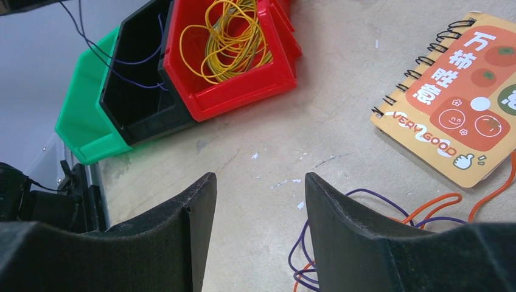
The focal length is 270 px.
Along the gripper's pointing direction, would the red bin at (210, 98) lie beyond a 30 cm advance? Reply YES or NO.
NO
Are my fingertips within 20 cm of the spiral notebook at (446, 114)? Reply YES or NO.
YES
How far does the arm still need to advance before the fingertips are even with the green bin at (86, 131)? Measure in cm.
It's 19.8 cm.
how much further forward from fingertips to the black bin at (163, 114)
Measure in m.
0.139 m or so.
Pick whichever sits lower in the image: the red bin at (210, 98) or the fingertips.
The fingertips are lower in the image.
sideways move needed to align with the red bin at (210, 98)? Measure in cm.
5.2 cm left or so.
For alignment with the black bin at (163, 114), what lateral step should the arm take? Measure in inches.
Around 4.4 in left.
